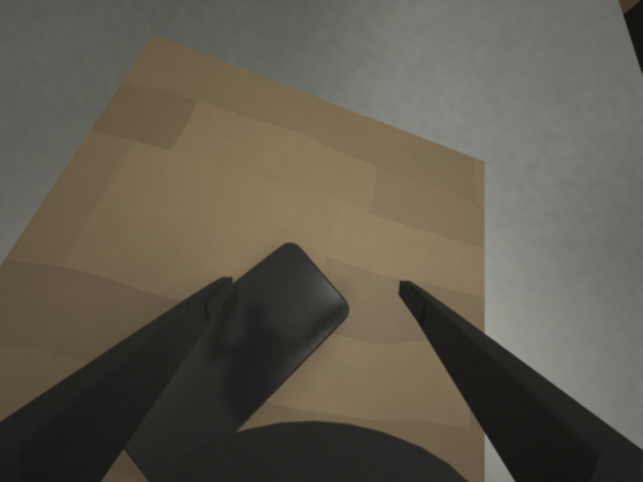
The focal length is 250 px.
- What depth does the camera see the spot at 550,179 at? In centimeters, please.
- 31.5 cm.
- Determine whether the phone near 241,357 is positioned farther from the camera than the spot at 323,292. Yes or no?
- No.
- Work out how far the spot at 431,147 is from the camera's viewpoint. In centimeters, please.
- 28.2 cm.
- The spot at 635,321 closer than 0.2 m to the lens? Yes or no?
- No.
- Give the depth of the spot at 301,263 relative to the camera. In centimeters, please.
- 20.1 cm.
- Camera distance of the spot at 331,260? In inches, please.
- 8.5 in.
